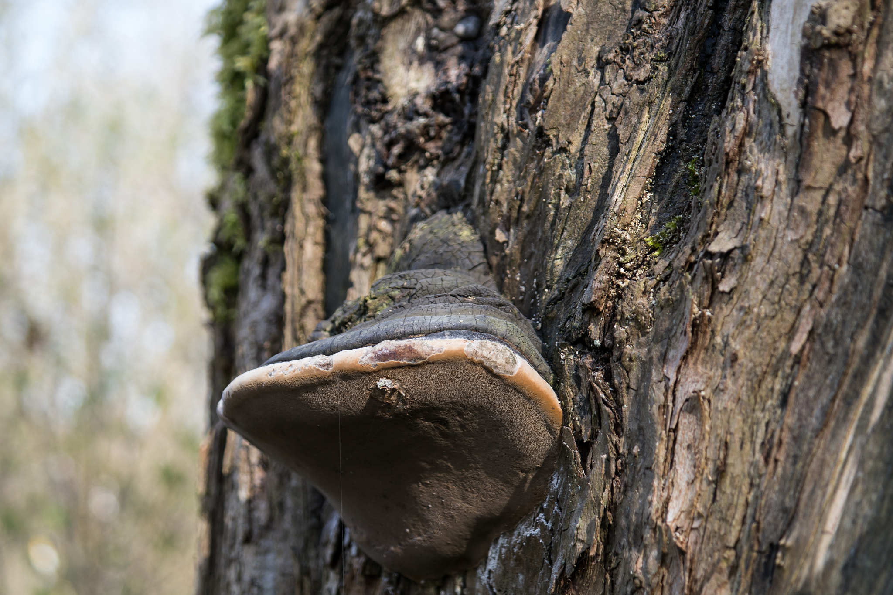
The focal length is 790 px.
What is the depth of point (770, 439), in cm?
30.0
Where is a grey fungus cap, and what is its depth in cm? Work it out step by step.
Location: (415, 408)
Endpoints: (404, 573), (426, 220)
Size in pixels = √((426 - 404)² + (573 - 220)²) = 354 px
Physical size ≈ 16.0 cm
Distance from the camera = focal length · physical size / size in pixels = 790 · 16.0 / 354 = 35.7 cm
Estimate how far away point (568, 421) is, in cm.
35.7
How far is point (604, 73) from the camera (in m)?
0.385
